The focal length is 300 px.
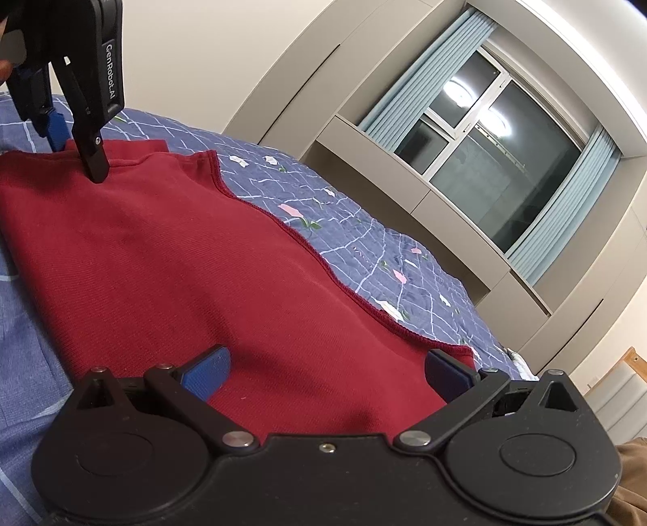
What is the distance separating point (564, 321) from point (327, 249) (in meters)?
1.957

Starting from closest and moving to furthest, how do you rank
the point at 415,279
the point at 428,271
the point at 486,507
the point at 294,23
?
the point at 486,507 < the point at 415,279 < the point at 428,271 < the point at 294,23

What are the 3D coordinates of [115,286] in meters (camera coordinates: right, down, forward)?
(-0.102, 0.004, 0.119)

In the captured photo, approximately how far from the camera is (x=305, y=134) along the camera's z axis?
162.1 centimetres

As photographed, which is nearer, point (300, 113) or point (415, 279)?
point (415, 279)

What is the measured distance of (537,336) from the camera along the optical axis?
5.321ft

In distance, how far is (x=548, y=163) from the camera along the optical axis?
1.974m

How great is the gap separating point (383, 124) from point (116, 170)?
6.802 feet

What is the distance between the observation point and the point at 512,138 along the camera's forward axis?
199.7 cm

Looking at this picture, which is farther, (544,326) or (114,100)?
(544,326)

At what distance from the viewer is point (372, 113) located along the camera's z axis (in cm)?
190.0

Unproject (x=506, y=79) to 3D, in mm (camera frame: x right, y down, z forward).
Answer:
(1493, -1669, 1777)

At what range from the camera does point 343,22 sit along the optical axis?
137.8 centimetres

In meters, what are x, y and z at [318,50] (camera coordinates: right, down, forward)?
(-0.056, -1.400, 1.464)

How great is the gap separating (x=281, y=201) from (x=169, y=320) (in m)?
0.411

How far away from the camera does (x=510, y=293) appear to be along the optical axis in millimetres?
1607

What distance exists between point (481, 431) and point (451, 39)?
261.2cm

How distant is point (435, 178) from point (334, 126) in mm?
1027

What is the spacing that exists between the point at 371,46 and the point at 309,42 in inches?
15.37

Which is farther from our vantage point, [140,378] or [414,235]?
[414,235]

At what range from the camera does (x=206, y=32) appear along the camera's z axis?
3.113ft

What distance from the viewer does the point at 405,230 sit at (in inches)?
69.08

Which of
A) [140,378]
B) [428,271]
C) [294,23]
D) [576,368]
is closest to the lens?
[140,378]
